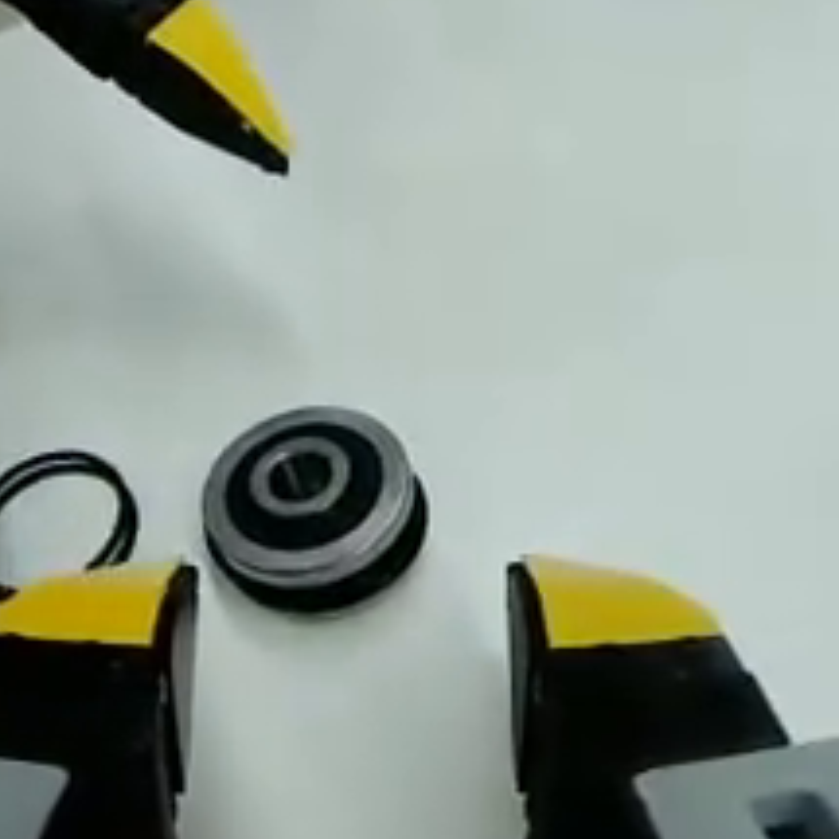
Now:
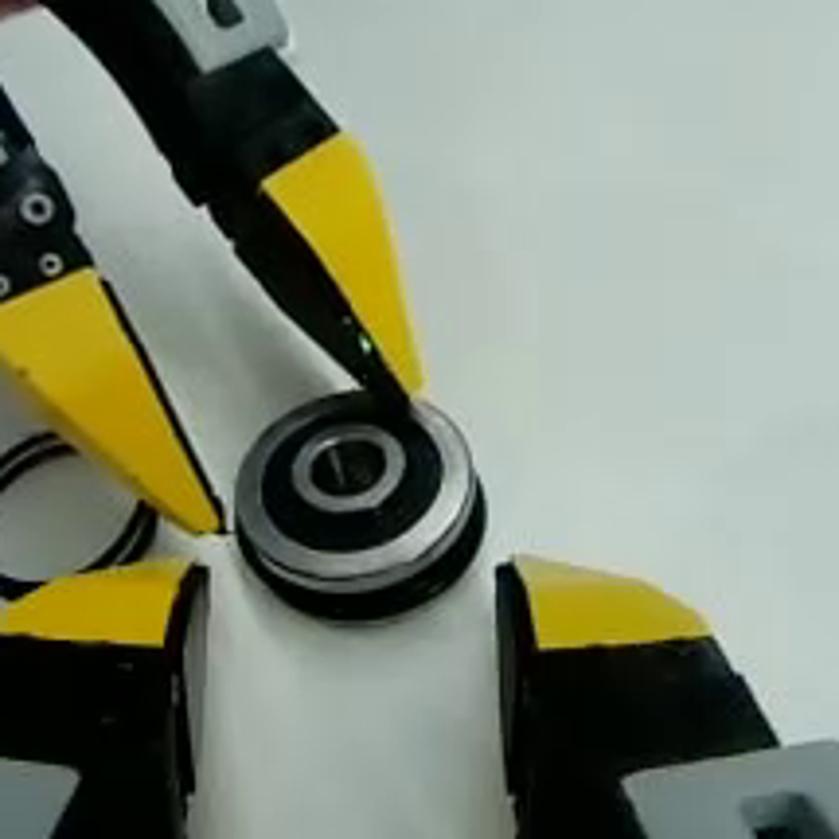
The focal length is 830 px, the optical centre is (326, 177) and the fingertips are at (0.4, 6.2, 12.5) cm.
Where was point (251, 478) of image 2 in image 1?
[215, 488]
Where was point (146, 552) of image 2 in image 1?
[130, 556]
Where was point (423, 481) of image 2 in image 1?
[366, 486]
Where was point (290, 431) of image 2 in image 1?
[250, 445]
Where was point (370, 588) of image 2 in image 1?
[322, 582]
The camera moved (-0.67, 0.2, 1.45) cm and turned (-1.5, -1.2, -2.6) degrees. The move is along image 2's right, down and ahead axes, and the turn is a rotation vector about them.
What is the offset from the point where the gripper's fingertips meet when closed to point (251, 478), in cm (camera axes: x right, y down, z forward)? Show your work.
Match in image 1: (215, 488)
Lens distortion: too large to triangulate
Depth by eye ≈ 13.9 cm
Right of the camera ≈ -1.3 cm
Down from the camera ≈ 5.3 cm
Offset = (right, down, depth) - fingertips = (-1.3, 5.3, 13.9) - (0.4, 6.2, 12.5) = (-1.7, -0.9, 1.4) cm
If I closed now, would that point be between the fingertips? maybe
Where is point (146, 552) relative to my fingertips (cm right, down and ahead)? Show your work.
Match in image 1: (130, 556)
Lens distortion: too large to triangulate
Depth by eye ≈ 14.8 cm
Right of the camera ≈ -3.5 cm
Down from the camera ≈ 7.3 cm
Offset = (right, down, depth) - fingertips = (-3.5, 7.3, 14.8) - (0.4, 6.2, 12.5) = (-3.9, 1.1, 2.3) cm
If I closed now, would that point be between the fingertips? no
